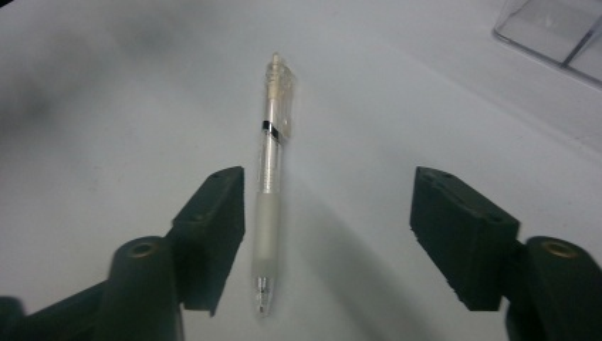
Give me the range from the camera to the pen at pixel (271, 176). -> 166 mm.
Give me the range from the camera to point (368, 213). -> 149 mm.
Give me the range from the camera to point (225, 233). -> 79 mm.
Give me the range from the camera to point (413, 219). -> 100 mm.
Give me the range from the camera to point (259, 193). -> 163 mm.
